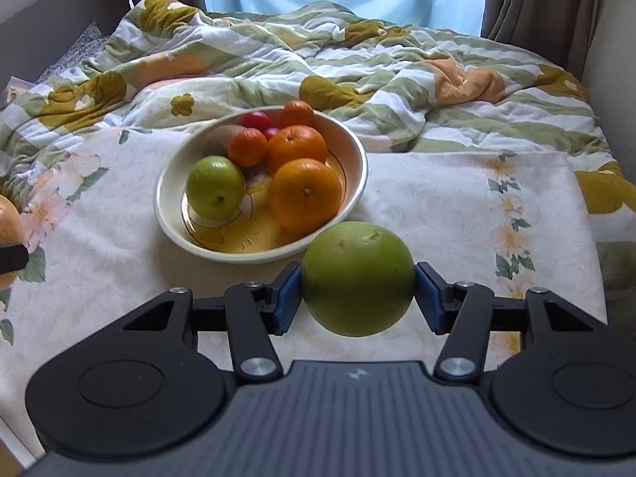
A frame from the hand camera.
(1) Check which of the green apple and the floral cloth is farther from the camera.
Solution: Between the floral cloth and the green apple, the one that lies farther from the camera is the floral cloth.
(2) The green apple width in inches?
Solution: From the image, the width of the green apple is estimated at 1.7 inches.
(3) Please tell me the depth of the cream bowl as seen from the camera. Measure in inches.
Solution: The z-distance from the camera to the cream bowl is 10.1 inches.
(4) Please compute the straight-line distance between the green apple at (358, 279) and the cream bowl at (170, 223). Measure in inches.
Solution: The vector from the green apple to the cream bowl has a length of 8.3 inches.
